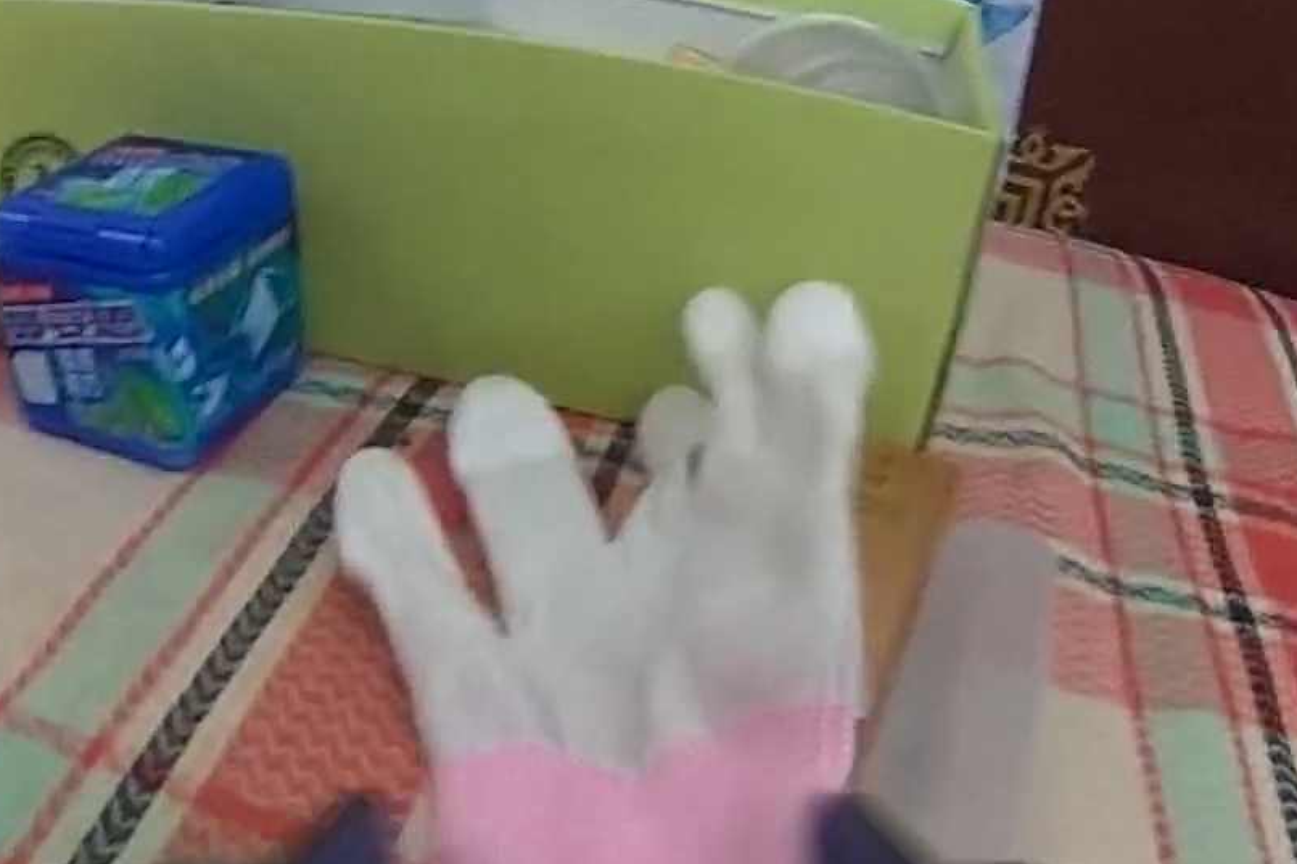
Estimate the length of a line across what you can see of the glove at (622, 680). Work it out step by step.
Real span ~ 7.1 cm
Edge pixels: (406, 680), (864, 680)
Span in the image = 864 - 406 = 458 px
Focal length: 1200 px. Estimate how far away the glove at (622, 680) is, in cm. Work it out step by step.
Distance from the camera = focal length * real span / span in the image = 1200 * 7.1 / 458 = 18.6 cm
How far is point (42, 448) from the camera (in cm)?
24.9
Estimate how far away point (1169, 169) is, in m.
0.418
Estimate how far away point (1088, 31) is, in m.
0.398
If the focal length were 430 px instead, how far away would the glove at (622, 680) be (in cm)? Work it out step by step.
Distance from the camera = focal length * real span / span in the image = 430 * 7.1 / 458 = 6.7 cm
